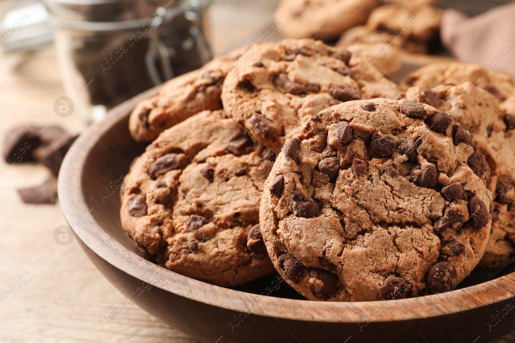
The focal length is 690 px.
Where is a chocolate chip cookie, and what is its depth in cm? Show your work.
Location: (377, 203)
Endpoints: (261, 226), (484, 181)
Span in pixels = sqrt((484 - 261)^2 + (226 - 181)^2) = 227 px
Real span ≈ 7.1 cm
Depth = focal length * real span / span in pixels = 690 * 7.1 / 227 = 21.6 cm
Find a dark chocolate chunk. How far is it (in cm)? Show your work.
Location: (53, 152)
Endpoints: (41, 163), (77, 136)
Span in pixels = sqrt((77 - 41)^2 + (163 - 136)^2) = 45 px
Real span ≈ 2.2 cm
Depth = focal length * real span / span in pixels = 690 * 2.2 / 45 = 33.7 cm
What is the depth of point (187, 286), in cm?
20.8
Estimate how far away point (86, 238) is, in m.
0.227
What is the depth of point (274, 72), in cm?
24.9
